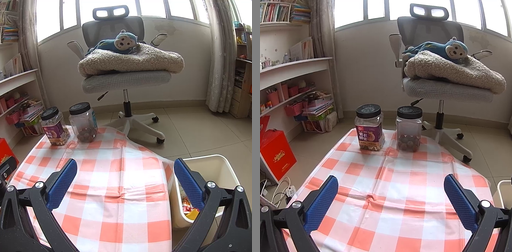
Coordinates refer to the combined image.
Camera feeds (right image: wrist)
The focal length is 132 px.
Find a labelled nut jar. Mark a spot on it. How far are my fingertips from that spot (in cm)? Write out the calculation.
Where the fingertips would meet: at (391, 174), depth ≈ 13.1 cm
Labelled nut jar: at (369, 129), depth ≈ 48.5 cm
Forward = object depth - fingertip depth = 48.5 - 13.1 = 35.4 cm
Right of the fingertips ≈ -7.8 cm
Down from the fingertips ≈ -7.5 cm
Straight-line distance = sqrt(forward^2 + right^2 + down^2) = sqrt(35.4^2 + (-7.8)^2 + (-7.5)^2) = 37.0 cm
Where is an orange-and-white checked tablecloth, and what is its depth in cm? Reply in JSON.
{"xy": [394, 191], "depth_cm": 37.3}
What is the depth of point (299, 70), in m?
0.76
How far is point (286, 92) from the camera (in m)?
0.89
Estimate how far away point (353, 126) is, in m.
1.34
